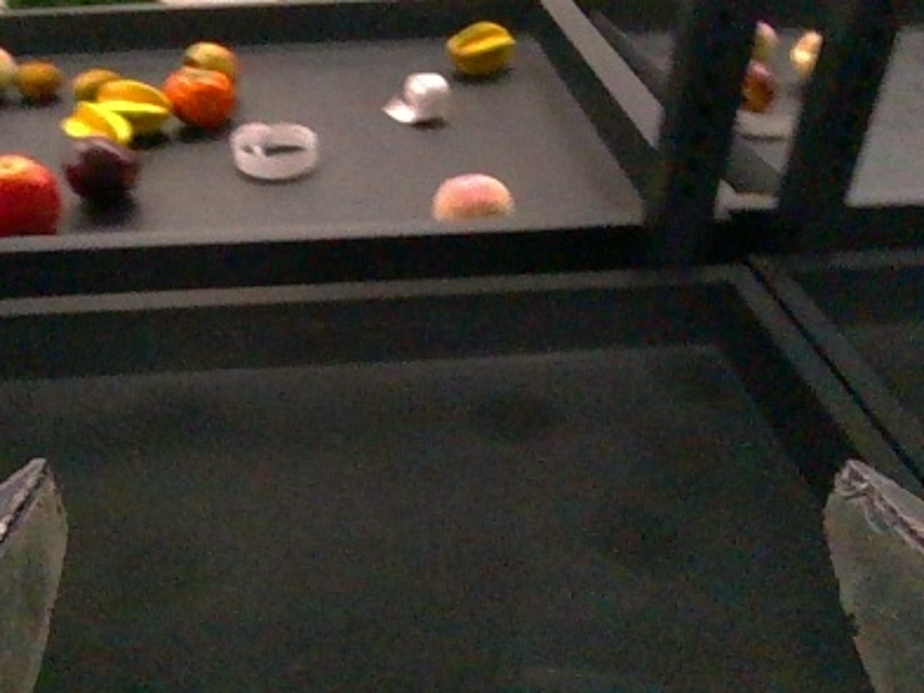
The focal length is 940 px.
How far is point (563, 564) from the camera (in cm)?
62.3
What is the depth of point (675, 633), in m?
0.58
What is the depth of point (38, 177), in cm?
100.5
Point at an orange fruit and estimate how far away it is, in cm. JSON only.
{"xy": [198, 95], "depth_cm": 121.3}
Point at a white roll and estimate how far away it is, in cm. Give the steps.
Position in the image: (273, 151)
Edges: (231, 152), (318, 152)
Size in pixels = 318 − 231 = 87 px
Real size ≈ 10.5 cm
Distance from the camera = focal length × real size / size in pixels = 940 × 10.5 / 87 = 113.4 cm
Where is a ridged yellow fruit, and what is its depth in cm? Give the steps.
Position in the image: (483, 48)
Edges: (447, 50), (513, 50)
Size in pixels = 513 − 447 = 66 px
Real size ≈ 9.6 cm
Distance from the camera = focal length × real size / size in pixels = 940 × 9.6 / 66 = 136.7 cm
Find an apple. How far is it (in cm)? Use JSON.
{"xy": [12, 193], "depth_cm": 98.3}
